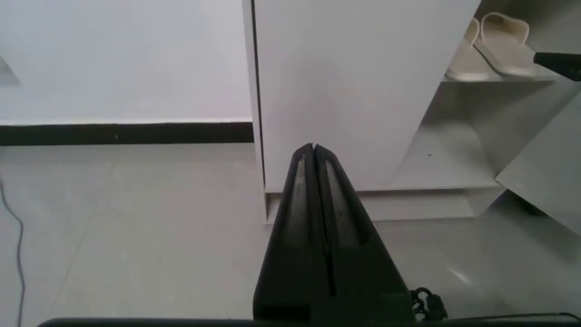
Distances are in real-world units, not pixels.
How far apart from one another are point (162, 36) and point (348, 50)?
0.402m

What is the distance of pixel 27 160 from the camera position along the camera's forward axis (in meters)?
0.718

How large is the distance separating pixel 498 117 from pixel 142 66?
719 millimetres

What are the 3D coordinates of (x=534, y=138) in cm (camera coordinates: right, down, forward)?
(40.0, -4.5, 47.4)

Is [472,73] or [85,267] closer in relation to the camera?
[472,73]

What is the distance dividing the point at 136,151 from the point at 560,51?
2.820 feet

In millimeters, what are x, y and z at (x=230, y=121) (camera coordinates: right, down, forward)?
(-143, -110, 723)

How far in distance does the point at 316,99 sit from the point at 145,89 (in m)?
0.448

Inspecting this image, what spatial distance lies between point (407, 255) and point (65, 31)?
800 millimetres

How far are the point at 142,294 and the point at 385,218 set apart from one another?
519mm

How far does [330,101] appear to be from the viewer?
38.2 cm

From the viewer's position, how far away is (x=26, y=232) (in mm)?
616

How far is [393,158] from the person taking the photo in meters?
0.480

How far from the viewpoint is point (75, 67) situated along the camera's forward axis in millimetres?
600

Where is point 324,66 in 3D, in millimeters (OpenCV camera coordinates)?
(42, -115, 343)

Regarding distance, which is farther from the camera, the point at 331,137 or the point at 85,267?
the point at 85,267

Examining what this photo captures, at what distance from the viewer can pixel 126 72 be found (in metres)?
0.613

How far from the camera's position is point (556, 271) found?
610 millimetres

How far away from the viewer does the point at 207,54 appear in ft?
1.950

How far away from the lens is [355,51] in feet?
1.083

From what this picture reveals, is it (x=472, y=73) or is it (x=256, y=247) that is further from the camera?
(x=256, y=247)
